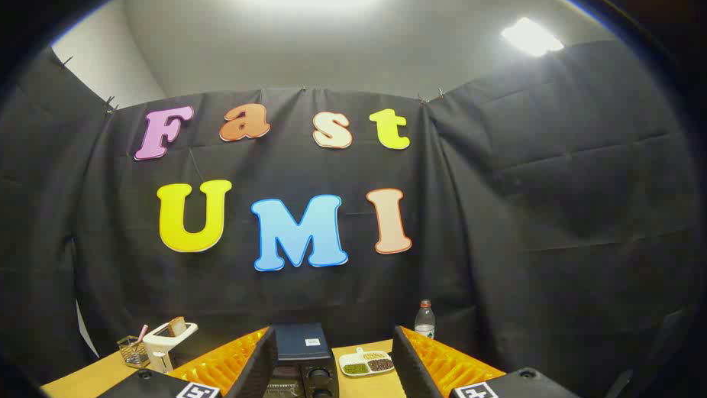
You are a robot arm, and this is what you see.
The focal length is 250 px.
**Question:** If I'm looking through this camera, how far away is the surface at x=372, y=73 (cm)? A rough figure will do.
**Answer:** About 148 cm.

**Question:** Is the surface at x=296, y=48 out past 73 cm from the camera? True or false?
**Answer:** True.

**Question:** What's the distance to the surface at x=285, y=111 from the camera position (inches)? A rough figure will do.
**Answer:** About 42 in.

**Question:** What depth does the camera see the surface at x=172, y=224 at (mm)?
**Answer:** About 746 mm.

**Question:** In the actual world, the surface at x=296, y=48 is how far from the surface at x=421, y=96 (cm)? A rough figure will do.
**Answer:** About 97 cm.

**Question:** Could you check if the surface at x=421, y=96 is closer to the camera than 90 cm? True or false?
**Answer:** False.

